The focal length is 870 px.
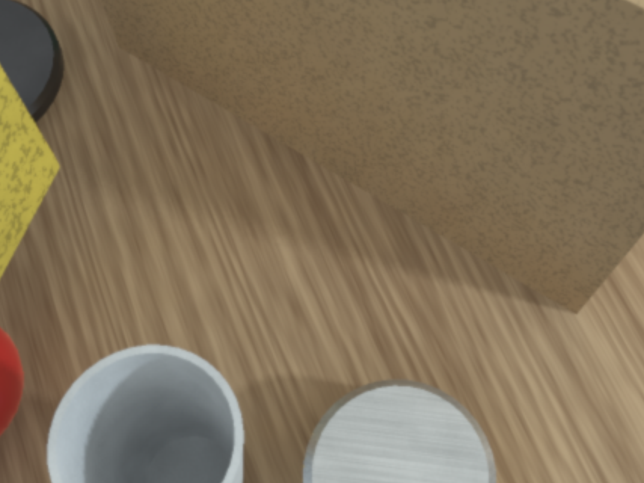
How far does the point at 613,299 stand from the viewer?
17.71 inches

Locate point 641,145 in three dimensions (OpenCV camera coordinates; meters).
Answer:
(0.113, -0.034, 0.305)

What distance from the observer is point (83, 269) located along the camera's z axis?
458 mm

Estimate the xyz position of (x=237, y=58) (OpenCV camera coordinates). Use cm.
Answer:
(-4.2, -9.2, 43.4)

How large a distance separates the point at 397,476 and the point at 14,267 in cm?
22.5

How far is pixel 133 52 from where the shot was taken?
505mm

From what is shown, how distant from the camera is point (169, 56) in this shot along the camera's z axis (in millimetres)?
481

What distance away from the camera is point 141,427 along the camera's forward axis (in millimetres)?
384

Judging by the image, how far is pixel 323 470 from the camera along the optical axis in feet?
1.259

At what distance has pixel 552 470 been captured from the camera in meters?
0.417

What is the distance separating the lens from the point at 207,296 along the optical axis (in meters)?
0.452

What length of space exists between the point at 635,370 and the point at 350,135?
184 mm
